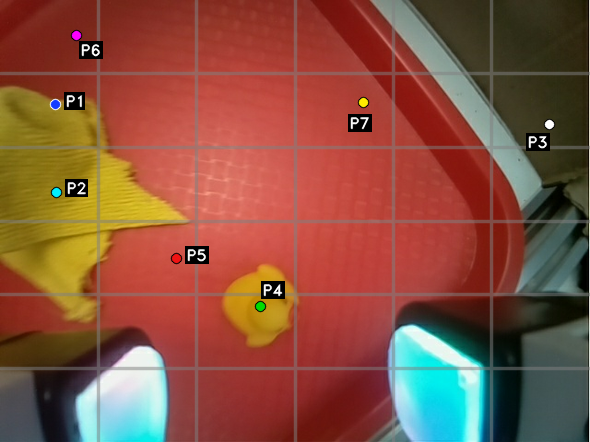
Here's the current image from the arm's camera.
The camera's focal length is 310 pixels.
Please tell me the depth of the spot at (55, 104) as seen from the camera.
Approx. 12.6 cm.

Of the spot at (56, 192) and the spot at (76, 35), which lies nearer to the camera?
The spot at (56, 192).

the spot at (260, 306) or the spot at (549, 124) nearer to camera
The spot at (260, 306).

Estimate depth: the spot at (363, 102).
Approx. 16.4 cm.

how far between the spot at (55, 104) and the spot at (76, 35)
Approx. 5.3 cm.

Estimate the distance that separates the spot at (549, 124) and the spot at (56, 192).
Approx. 26.0 cm.

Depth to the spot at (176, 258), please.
Approx. 14.7 cm.

